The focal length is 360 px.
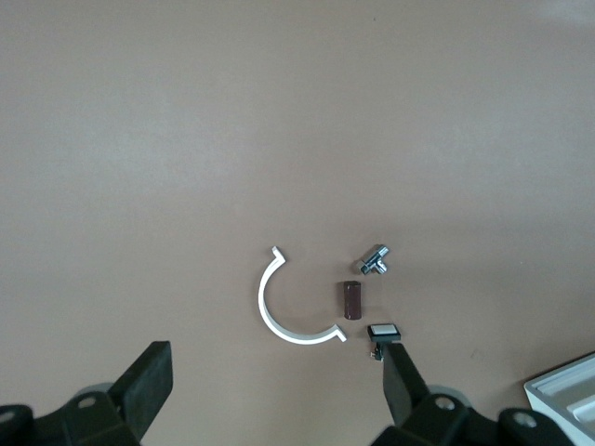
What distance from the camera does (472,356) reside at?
0.657 meters

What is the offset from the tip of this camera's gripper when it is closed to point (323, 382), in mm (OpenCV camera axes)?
(53, 218, 484)

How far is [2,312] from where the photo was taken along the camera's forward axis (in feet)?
1.978

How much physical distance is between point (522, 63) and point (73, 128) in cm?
74.2

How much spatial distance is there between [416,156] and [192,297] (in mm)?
448

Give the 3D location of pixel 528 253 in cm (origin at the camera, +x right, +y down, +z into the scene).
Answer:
(40.6, 4.7, 63.7)

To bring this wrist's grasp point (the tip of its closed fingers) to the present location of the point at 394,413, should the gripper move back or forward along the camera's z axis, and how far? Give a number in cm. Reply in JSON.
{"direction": "back", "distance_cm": 2.5}

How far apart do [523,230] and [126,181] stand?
2.246 ft

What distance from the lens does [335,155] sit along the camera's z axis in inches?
23.56

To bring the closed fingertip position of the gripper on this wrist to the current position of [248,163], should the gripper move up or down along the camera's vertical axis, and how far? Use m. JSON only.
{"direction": "up", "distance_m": 0.166}

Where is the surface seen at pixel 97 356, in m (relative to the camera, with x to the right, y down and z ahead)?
(-0.353, 0.225, 0.621)

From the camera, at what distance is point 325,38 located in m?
0.575

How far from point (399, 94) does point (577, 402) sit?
1.895ft

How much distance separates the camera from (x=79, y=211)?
0.589m

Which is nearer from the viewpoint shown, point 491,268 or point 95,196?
point 95,196

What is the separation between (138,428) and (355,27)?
62.7cm

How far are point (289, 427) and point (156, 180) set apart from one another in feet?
1.636

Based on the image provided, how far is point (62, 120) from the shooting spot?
0.570 metres

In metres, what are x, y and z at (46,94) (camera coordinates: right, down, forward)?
(-0.400, -0.210, 0.564)

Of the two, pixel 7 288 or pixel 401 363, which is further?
pixel 7 288

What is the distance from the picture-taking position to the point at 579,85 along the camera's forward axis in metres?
0.603

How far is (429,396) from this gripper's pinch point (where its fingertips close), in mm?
72

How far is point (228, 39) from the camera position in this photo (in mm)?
568

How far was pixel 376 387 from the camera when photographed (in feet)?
2.148

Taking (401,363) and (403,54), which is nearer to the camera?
(401,363)
